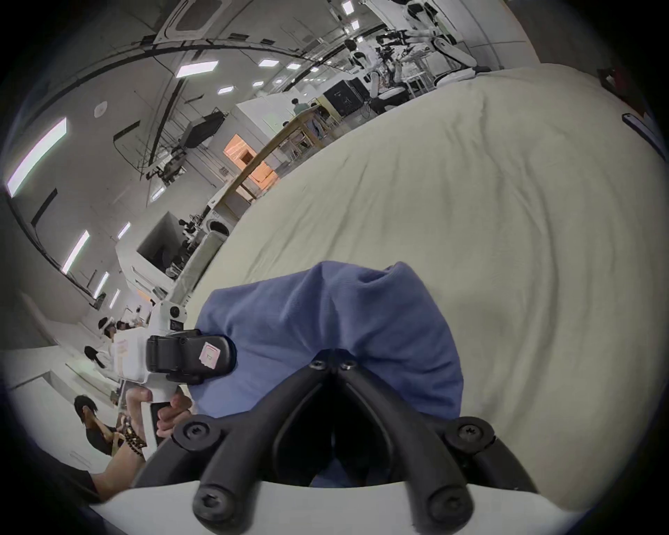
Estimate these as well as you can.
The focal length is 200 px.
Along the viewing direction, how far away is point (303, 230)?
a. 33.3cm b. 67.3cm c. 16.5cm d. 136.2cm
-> a. 33.3cm
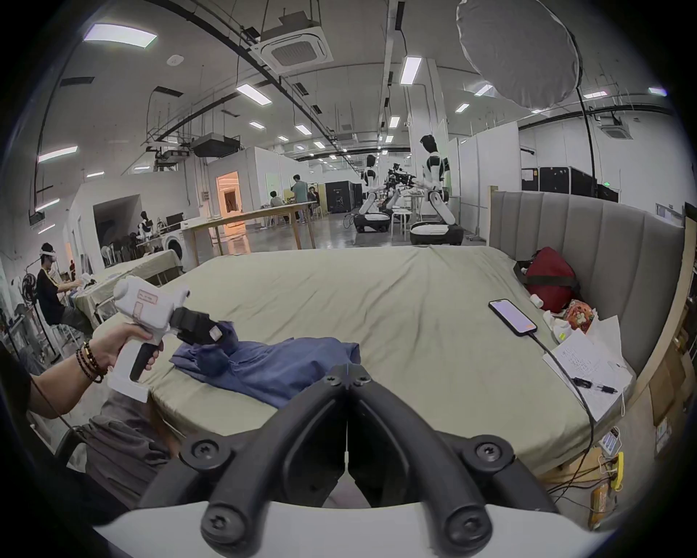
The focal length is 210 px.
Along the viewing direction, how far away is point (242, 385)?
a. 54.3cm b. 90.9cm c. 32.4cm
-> c. 32.4cm
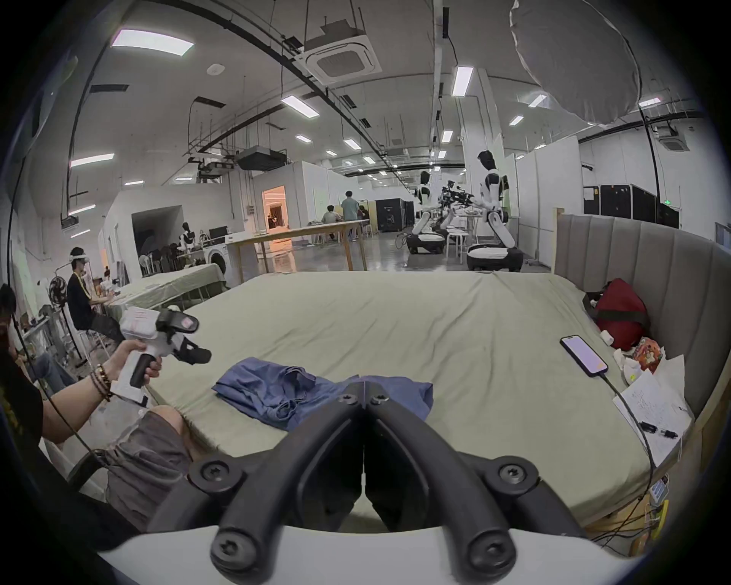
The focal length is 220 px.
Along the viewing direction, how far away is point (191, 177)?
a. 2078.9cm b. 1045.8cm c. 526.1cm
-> c. 526.1cm
